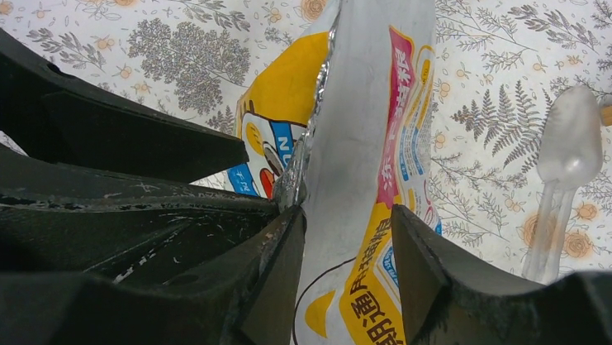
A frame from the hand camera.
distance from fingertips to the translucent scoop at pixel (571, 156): 33 cm.
